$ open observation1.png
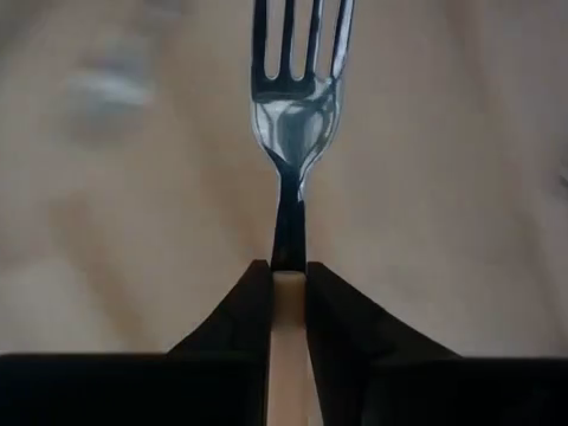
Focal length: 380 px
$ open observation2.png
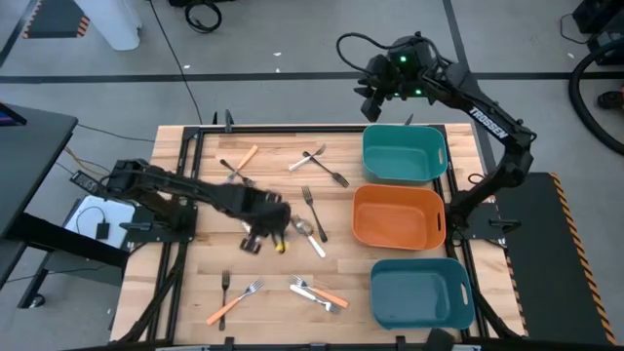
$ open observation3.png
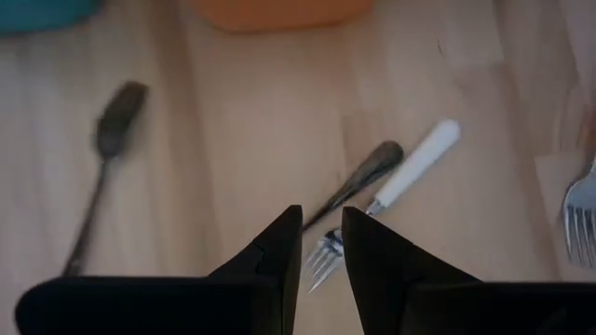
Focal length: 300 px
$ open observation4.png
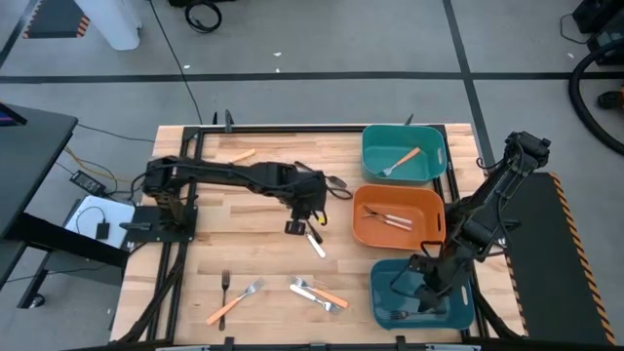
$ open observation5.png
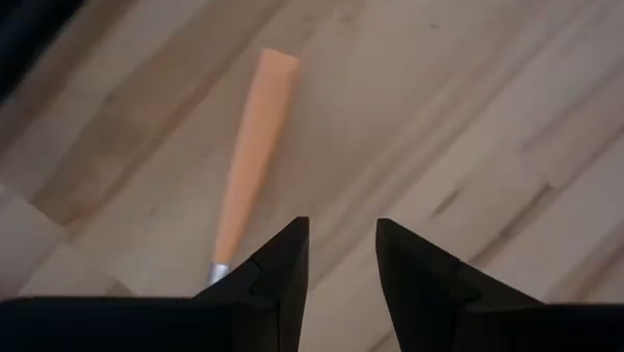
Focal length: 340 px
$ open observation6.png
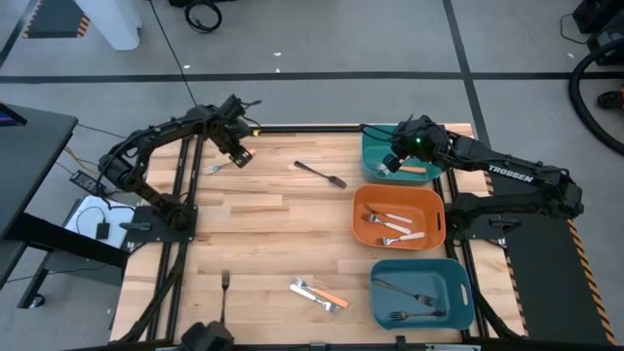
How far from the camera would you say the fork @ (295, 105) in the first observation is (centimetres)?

9.2

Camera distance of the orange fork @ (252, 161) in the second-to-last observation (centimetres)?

17.0

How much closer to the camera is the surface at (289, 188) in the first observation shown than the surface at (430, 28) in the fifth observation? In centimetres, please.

7.2

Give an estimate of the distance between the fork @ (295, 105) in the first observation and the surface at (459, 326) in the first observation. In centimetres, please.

16.9

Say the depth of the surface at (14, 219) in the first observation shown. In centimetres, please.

20.2

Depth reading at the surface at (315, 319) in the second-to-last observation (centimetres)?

18.8

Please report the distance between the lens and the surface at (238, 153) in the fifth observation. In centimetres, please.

16.9

